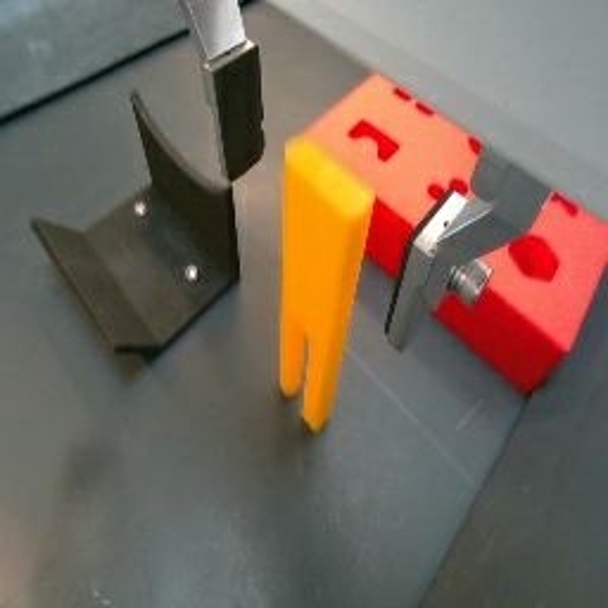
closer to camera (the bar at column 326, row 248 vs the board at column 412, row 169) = The bar.
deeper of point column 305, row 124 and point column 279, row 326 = Point column 305, row 124.
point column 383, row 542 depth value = 0.223 m.
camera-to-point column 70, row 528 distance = 0.219 m.
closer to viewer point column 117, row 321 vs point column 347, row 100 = Point column 117, row 321.
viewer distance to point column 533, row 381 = 0.259 m.
